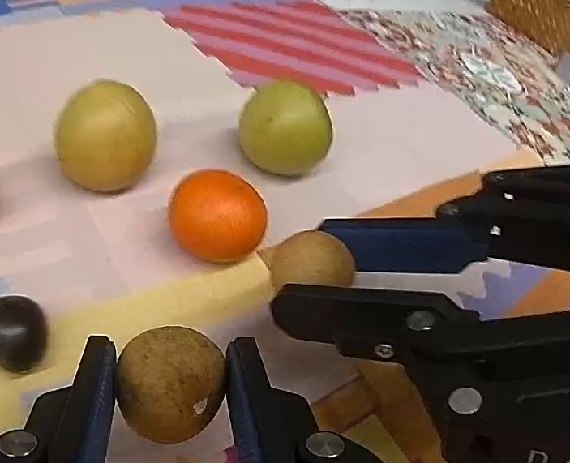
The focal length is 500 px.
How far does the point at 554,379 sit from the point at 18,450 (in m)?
0.111

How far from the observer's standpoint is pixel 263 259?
22.0cm

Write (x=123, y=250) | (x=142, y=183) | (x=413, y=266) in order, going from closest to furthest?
(x=413, y=266) → (x=123, y=250) → (x=142, y=183)

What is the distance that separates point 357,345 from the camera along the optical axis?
14.1cm

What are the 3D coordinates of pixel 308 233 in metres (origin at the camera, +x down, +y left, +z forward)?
(0.001, -0.008, 0.166)

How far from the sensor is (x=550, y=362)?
0.103 m

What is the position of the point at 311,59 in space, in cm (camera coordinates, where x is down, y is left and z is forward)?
(-13.7, -2.6, 38.7)

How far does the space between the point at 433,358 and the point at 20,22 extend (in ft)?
1.261

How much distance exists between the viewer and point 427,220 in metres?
0.162

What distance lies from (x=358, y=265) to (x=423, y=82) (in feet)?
0.967

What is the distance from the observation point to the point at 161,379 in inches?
4.30

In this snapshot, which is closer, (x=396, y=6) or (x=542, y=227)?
(x=542, y=227)

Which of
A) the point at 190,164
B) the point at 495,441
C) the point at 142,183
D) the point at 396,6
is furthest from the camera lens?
the point at 396,6

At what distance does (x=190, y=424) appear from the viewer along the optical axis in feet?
0.366

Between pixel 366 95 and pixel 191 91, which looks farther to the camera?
pixel 366 95

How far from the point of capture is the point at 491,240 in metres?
0.159

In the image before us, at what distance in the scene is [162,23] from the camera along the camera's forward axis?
1.244ft

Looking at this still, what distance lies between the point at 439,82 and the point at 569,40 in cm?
44.2

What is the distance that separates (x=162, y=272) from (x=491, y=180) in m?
0.134

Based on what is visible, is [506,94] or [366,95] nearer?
[366,95]

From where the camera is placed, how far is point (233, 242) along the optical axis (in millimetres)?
194

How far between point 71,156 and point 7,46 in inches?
7.01

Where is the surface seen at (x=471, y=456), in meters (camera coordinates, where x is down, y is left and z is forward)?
(0.046, -0.042, 0.094)
